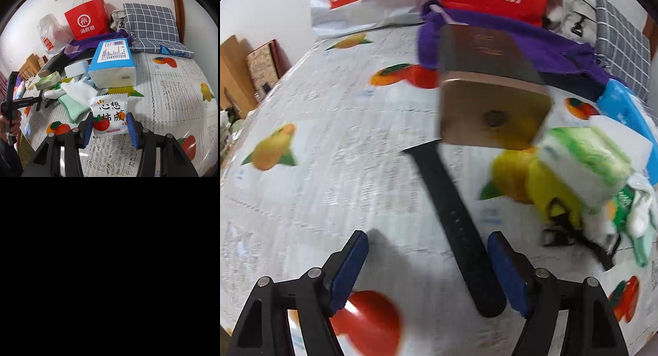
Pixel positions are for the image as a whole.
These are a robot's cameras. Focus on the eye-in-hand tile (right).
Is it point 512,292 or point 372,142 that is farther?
point 372,142

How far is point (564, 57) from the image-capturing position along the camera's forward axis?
0.902ft

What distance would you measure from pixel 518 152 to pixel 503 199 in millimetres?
48

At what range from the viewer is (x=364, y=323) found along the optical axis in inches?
3.51

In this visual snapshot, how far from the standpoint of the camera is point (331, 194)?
129mm

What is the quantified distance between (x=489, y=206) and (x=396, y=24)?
37.2 cm

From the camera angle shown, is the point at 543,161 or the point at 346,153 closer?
the point at 543,161

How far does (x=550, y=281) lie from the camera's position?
0.064m

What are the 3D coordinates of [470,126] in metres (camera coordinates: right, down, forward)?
(0.023, -0.037, 0.136)

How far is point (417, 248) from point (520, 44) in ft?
1.226

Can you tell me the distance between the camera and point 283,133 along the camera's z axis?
15.7cm

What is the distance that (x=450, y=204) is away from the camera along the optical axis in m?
0.131

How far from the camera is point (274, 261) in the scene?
0.098 metres

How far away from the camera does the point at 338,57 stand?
0.231m

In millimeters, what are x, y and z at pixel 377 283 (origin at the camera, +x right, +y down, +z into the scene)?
(-37, 65, 103)

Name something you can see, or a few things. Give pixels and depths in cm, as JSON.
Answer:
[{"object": "black watch strap", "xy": [452, 223], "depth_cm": 12.4}, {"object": "green tissue pack", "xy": [584, 160], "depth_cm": 8.4}]

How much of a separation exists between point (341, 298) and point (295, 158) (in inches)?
5.51

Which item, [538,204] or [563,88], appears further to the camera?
[563,88]
